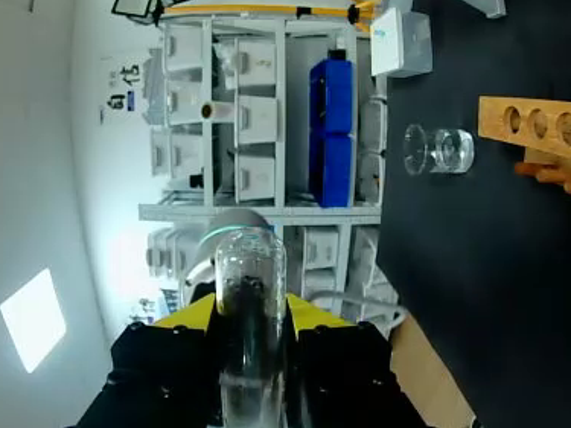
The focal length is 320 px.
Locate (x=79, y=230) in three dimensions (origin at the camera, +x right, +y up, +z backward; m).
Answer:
(-1.760, -0.184, -2.371)

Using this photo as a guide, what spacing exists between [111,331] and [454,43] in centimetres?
343.8

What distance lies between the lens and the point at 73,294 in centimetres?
225.0

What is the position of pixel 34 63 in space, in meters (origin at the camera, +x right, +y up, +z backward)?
(-1.704, 0.998, -1.512)

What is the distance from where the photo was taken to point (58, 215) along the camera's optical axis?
2.04 m

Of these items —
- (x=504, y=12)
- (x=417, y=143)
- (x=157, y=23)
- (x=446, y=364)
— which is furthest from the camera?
(x=157, y=23)

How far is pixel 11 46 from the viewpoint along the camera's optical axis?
4.068 feet

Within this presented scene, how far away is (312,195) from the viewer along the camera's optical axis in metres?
2.27

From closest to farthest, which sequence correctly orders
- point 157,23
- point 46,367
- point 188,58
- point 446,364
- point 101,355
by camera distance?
point 446,364 → point 157,23 → point 188,58 → point 46,367 → point 101,355

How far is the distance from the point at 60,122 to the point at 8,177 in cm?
71.8

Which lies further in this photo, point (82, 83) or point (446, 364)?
point (82, 83)

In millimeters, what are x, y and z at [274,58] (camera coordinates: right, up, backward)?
(-47, 863, -1648)

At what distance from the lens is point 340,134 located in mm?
1779

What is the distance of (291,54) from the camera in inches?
83.40

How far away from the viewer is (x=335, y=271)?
2.11m

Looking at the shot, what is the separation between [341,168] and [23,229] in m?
2.11

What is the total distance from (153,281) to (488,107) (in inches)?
110.19

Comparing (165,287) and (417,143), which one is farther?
(165,287)

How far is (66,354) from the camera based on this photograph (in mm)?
2052

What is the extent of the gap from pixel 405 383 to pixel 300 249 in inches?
52.32

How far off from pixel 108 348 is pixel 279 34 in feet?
10.76

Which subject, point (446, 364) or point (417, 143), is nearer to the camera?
point (417, 143)

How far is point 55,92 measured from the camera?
1841 mm
